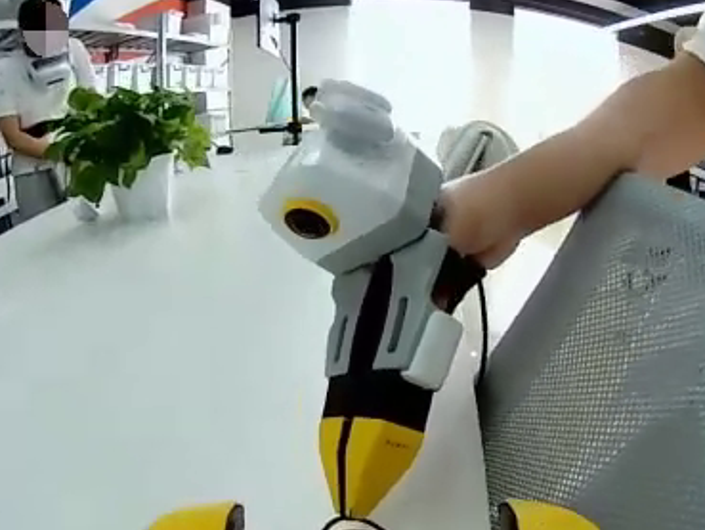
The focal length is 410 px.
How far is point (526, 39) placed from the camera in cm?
469.0

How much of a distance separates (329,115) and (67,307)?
0.45m

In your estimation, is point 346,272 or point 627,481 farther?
point 346,272

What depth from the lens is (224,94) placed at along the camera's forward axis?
4.47 meters

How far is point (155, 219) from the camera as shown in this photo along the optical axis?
77.0 centimetres

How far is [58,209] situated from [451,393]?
50.18 inches

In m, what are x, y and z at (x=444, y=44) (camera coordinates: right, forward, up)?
(1.176, 4.894, 3.073)

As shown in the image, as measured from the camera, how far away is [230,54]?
4.83 m

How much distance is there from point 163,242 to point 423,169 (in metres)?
0.56

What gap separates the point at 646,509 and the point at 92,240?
86.2 cm

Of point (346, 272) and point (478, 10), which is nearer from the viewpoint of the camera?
point (346, 272)

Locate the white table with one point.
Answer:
(12, 412)

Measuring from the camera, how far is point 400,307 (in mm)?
182

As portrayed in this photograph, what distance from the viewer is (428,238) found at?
0.604 ft

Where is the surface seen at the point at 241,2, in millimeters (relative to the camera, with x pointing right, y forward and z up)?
(-1625, 4740, 3773)

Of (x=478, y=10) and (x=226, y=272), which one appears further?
(x=478, y=10)

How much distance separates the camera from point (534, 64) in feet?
15.72

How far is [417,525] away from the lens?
183 millimetres
